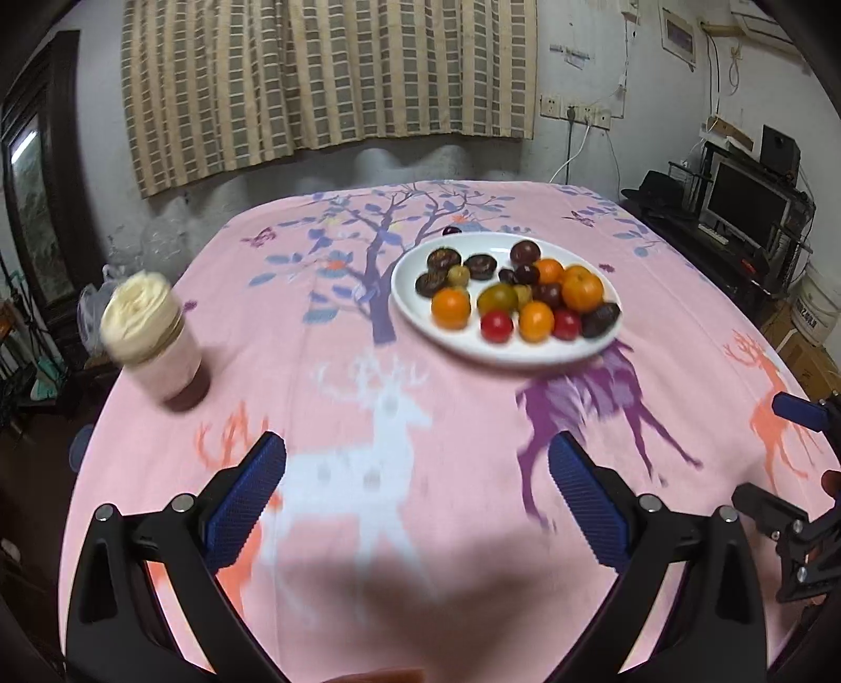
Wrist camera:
Input: What's the camera depth reading for the pink cotton cloth? A rough figure will do.
Output: 18 cm.
Input: Quick check: width of the fruit at [451, 304]? A rough figure will do.
Output: 4 cm.
Input: Give the depth of the fruit at [451, 304] relative to the camera. A rough figure will do.
Output: 30 cm.
